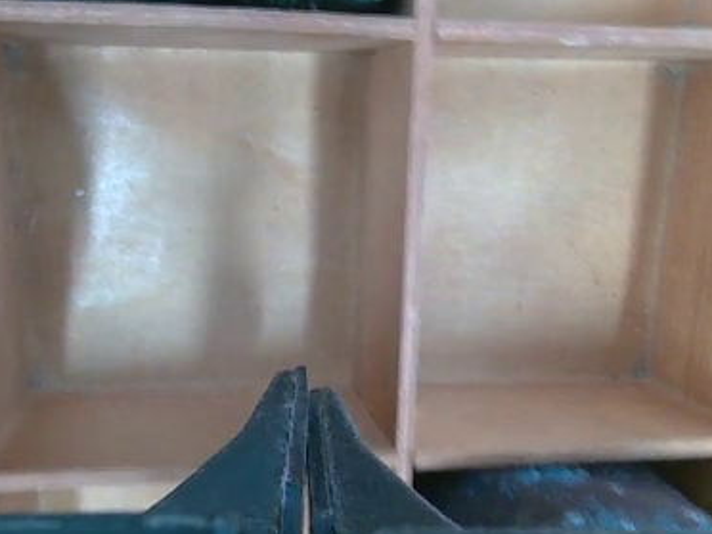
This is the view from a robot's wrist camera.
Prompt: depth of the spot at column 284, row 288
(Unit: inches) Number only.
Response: 7.3

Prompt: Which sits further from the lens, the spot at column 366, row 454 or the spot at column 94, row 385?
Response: spot at column 94, row 385

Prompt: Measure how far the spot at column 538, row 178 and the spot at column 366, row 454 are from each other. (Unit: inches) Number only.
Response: 4.4

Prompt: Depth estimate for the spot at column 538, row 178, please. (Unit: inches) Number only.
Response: 7.6

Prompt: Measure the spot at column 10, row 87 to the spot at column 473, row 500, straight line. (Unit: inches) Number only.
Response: 5.2

